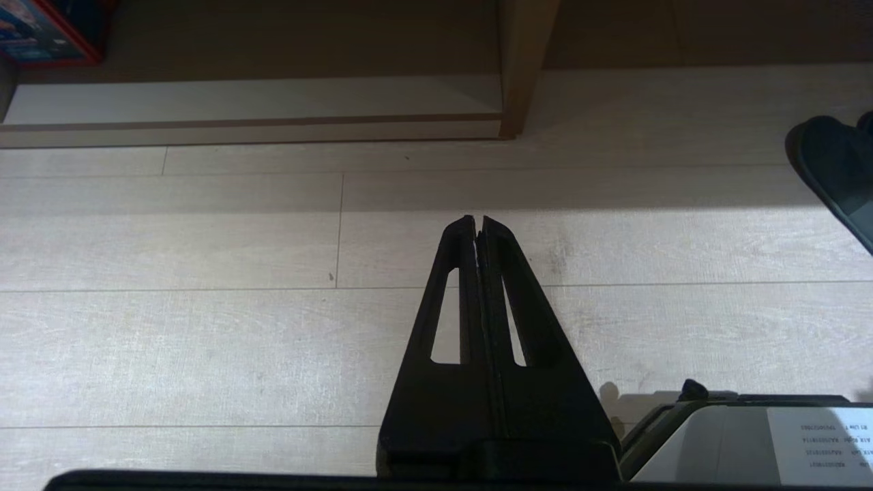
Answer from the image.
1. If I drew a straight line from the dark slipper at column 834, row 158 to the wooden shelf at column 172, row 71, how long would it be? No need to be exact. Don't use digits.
one thousand fifty-one millimetres
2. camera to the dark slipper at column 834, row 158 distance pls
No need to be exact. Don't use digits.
six hundred eighty-six millimetres
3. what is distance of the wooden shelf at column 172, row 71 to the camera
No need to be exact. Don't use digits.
seven hundred six millimetres
